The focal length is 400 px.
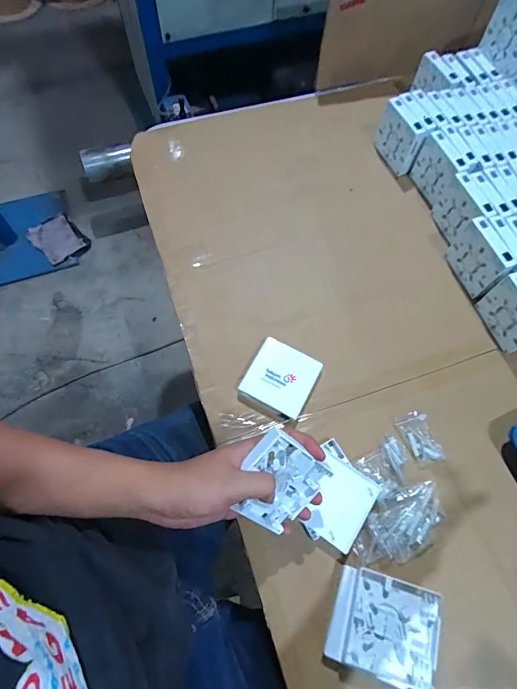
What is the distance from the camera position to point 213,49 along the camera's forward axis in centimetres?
132.9

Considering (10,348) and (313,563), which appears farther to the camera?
(10,348)

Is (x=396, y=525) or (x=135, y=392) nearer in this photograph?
(x=396, y=525)

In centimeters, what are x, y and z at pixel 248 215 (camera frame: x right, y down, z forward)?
(-1.6, -21.2, 65.6)

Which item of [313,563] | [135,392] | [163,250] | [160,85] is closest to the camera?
[313,563]

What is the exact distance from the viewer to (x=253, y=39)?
51.88 inches

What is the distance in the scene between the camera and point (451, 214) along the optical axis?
2.025 ft

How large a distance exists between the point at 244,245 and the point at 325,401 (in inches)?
10.99

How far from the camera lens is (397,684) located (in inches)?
15.12

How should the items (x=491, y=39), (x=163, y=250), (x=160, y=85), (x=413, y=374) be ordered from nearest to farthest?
(x=413, y=374) < (x=163, y=250) < (x=491, y=39) < (x=160, y=85)

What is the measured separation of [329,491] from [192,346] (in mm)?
263

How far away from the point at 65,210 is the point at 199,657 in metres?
1.701

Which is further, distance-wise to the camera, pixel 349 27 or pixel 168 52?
pixel 168 52

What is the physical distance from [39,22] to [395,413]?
2.647 meters

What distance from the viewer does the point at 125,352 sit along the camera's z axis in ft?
4.364

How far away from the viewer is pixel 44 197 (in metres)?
1.594

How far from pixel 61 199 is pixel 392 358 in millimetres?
1562

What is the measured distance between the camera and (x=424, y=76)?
0.699 meters

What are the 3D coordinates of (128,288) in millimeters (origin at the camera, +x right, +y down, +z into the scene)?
(-472, -203, 1443)

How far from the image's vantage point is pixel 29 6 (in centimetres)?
204.9

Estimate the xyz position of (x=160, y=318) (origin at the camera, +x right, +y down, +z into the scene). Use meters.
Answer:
(-0.335, -0.089, 1.364)

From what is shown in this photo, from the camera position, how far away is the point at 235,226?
649mm

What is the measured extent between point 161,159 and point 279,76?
1236 millimetres
